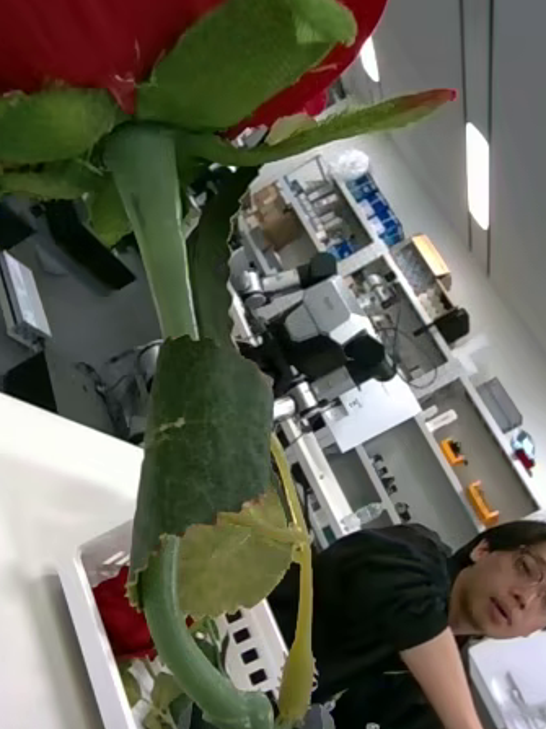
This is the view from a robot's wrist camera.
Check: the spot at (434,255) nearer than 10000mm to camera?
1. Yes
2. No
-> 1
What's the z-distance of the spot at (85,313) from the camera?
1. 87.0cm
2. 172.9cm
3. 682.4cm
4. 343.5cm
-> 4
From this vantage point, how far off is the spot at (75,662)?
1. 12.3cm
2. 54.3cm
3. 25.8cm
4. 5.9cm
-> 2
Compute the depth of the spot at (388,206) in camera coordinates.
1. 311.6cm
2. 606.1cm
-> 2
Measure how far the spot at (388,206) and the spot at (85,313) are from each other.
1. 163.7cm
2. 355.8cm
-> 2
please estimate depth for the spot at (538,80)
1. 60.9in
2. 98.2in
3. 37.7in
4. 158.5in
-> 4
